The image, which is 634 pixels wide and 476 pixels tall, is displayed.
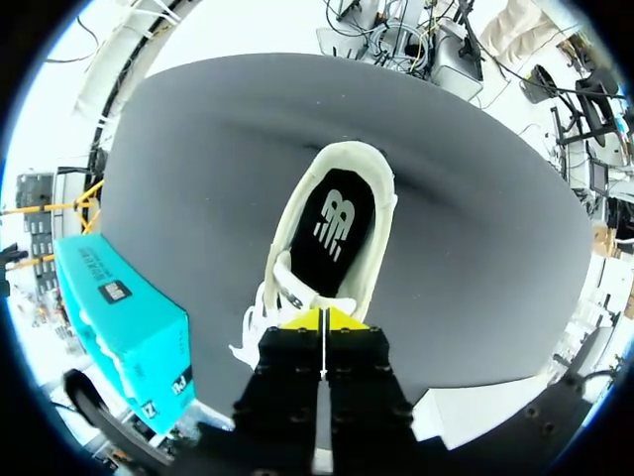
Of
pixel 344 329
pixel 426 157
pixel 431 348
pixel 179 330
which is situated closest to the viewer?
pixel 344 329

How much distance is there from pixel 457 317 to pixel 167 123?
51.9cm

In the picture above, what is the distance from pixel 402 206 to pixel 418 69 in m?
0.954

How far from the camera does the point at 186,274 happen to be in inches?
10.11

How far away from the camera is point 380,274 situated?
22.1cm

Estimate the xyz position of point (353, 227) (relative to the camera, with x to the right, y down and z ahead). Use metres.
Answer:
(0.027, -0.005, 0.176)

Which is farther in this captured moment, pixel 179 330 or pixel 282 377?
pixel 179 330

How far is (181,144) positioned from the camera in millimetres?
237

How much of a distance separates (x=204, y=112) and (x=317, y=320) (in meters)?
0.302

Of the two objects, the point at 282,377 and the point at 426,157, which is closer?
the point at 282,377

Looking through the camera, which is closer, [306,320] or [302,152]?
[306,320]

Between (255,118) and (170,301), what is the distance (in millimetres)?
308

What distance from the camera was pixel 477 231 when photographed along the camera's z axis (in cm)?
20.0

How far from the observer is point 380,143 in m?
0.205

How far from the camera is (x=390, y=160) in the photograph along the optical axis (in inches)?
8.11

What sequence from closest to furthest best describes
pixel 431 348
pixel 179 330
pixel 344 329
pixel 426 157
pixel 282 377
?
1. pixel 282 377
2. pixel 344 329
3. pixel 426 157
4. pixel 431 348
5. pixel 179 330

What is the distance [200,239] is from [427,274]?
28.7 centimetres

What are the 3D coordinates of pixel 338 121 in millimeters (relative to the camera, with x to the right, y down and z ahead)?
(19, -124, 208)

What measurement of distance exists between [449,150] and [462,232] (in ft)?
0.317

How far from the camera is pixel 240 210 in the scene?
23.3cm

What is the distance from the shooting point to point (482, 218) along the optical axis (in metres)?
0.197

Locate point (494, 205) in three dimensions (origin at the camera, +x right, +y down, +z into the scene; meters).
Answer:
(0.217, -0.035, 0.193)

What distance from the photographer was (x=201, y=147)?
0.232 metres
